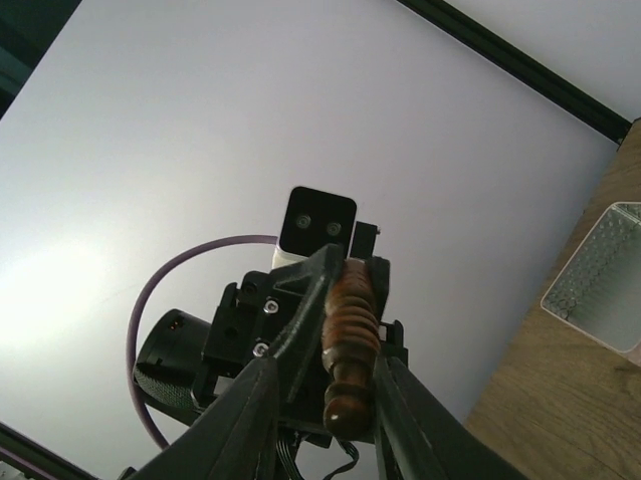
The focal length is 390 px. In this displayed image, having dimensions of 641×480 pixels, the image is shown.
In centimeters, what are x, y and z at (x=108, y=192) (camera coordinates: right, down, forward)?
(-37.6, -8.4, 68.7)

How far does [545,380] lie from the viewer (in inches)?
20.62

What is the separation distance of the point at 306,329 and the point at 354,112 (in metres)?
0.638

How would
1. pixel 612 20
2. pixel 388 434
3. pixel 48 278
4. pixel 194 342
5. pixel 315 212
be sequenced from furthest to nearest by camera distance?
pixel 48 278, pixel 612 20, pixel 194 342, pixel 315 212, pixel 388 434

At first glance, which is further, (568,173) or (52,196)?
(568,173)

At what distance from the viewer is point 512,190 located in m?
0.726

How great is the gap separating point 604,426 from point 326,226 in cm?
40.6

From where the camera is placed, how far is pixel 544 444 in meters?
0.468

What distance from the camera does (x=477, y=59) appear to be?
735mm

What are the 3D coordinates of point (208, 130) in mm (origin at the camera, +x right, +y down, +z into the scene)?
(-201, -197, 700)

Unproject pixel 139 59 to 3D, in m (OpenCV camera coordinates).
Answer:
(-0.328, -0.327, 0.702)

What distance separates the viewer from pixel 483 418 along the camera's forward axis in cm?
59.4

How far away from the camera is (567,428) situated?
1.483 feet

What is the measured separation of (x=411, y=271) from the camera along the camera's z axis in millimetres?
706

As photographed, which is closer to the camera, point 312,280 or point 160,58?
point 312,280

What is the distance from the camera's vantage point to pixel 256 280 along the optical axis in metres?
0.206

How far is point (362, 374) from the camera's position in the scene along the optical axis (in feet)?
0.325

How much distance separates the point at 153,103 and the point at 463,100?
1.868 feet

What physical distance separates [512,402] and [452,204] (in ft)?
1.115

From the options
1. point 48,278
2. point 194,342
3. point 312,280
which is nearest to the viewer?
point 312,280

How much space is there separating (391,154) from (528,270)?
1.088ft

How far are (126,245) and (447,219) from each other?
576 mm

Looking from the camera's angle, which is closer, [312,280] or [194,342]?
[312,280]
